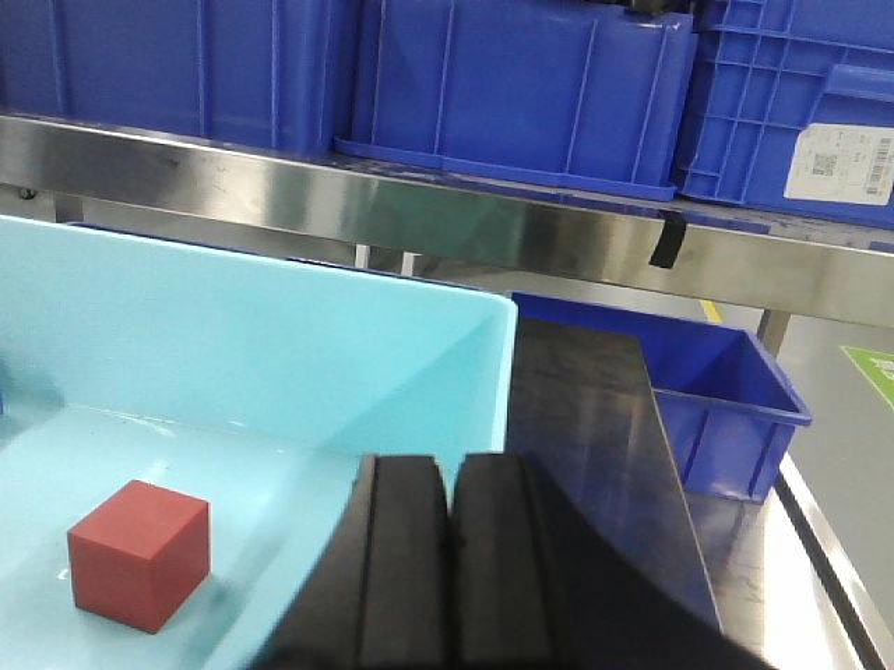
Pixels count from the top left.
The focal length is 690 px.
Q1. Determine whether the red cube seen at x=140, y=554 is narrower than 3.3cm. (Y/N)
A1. N.

